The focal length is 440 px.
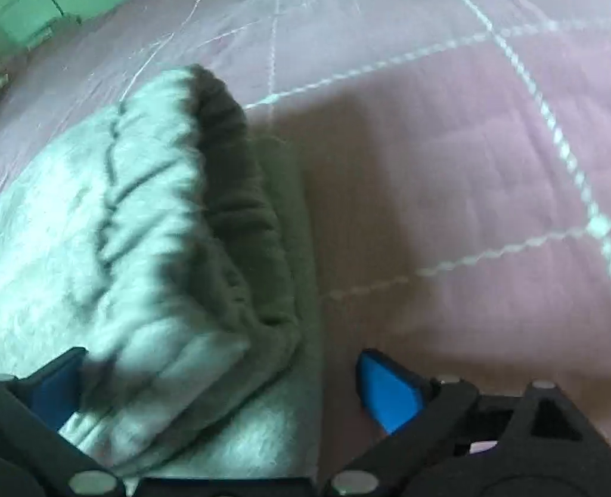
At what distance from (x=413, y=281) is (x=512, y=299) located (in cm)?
4.0

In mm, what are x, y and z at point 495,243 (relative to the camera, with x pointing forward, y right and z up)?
(173, 80, 2)

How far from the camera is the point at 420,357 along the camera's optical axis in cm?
15.2

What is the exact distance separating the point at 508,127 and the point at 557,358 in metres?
0.126

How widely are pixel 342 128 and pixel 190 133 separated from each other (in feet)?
0.362

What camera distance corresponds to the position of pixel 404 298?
6.69 inches

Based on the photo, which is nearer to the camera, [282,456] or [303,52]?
[282,456]

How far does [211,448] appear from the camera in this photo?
0.119 m

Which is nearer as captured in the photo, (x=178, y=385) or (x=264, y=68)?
(x=178, y=385)

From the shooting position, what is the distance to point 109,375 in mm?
113

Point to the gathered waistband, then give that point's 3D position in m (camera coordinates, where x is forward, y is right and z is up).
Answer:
(232, 181), at (0.177, -0.029, 0.027)

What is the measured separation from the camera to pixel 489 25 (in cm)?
27.4

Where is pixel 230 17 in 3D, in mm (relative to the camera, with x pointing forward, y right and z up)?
(461, -78, 269)

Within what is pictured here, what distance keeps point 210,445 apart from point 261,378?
0.025m

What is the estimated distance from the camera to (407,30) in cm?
30.1

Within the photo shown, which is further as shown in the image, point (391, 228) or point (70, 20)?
point (70, 20)

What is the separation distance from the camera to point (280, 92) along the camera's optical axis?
301 millimetres

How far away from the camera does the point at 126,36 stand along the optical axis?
24.11 inches
